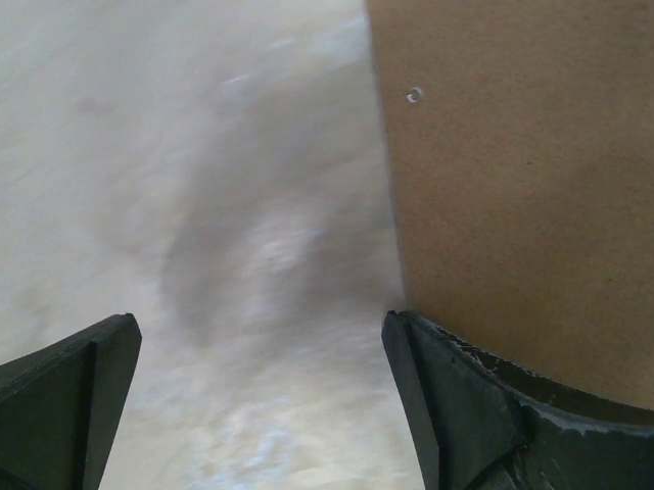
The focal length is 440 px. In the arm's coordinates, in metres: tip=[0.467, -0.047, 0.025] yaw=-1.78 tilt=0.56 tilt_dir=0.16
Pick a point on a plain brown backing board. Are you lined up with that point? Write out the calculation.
Plain brown backing board: at (551, 143)
Going straight down, the gripper lands at: (274, 307)
Gap right in the picture: about 0.081 m
Gap up in the picture: about 0.060 m
Picture right, in the arm's axes = (cos(yaw), sin(yaw)) = (cos(-1.78), sin(-1.78)) = (-0.208, -0.978)
Picture up, in the arm's axes = (-sin(yaw), cos(yaw)) = (0.978, -0.208)
Move = gap right * picture right + gap up * picture up = 0.081 * (-0.208, -0.978) + 0.060 * (0.978, -0.208) = (0.042, -0.092) m
Target = tip + move = (0.467, -0.047) + (0.042, -0.092) = (0.509, -0.139) m
Distance to move = sqrt(0.042^2 + (-0.092)^2) = 0.101 m
Lined up (within 0.02 m)? 0.101 >= 0.02, so no
